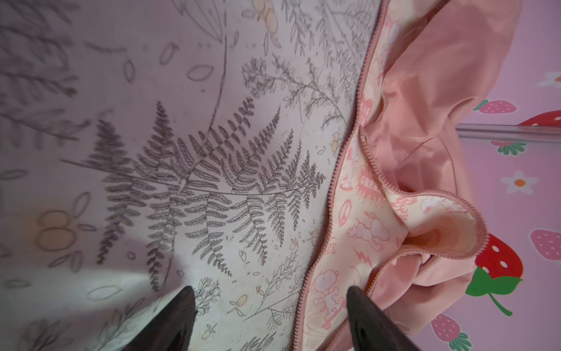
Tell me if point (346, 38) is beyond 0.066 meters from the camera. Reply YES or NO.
YES
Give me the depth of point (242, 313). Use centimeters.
14.0 centimeters
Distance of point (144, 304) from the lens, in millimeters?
89 millimeters
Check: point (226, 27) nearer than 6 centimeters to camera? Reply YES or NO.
NO
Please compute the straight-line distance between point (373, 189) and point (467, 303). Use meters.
0.582 meters
